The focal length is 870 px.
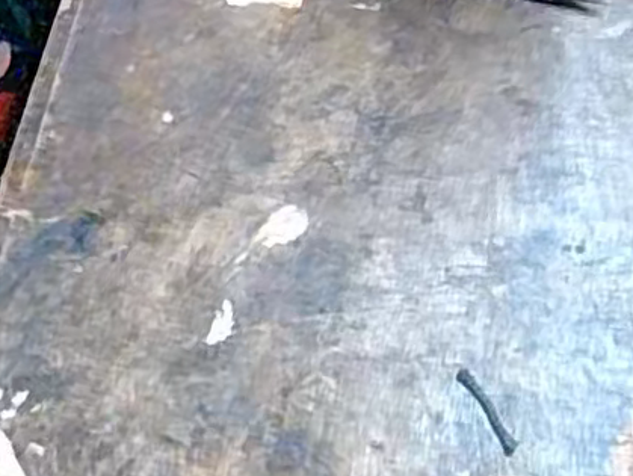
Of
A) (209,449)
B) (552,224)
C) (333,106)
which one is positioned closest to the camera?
(209,449)

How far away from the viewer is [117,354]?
0.197 metres

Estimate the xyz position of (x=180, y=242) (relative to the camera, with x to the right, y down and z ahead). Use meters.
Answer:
(-0.033, 0.001, 0.213)

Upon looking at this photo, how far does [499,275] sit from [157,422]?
8.2 centimetres

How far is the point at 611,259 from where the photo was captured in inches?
7.85

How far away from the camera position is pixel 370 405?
0.185 m

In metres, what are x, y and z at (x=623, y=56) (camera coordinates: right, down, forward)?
(0.083, -0.049, 0.232)

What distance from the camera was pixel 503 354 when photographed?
0.189 m

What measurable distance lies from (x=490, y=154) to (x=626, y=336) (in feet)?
0.186

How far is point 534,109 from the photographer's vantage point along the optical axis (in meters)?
0.226

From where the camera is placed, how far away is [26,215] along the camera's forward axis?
0.220 metres

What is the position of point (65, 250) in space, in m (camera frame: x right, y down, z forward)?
(-0.061, 0.003, 0.214)

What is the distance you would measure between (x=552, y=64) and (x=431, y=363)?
9.4 centimetres

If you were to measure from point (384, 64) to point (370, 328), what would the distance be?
8.0 centimetres

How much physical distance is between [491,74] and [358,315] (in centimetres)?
8.0

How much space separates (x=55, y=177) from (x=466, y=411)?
0.394 feet

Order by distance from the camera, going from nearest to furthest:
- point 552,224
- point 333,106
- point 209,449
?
point 209,449 → point 552,224 → point 333,106

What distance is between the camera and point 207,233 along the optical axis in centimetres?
21.3

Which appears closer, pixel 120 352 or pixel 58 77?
pixel 120 352

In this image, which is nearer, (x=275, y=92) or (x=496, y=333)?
(x=496, y=333)

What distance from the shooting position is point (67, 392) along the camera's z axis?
193 mm

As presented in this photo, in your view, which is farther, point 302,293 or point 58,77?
point 58,77

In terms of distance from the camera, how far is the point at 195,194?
0.221 meters
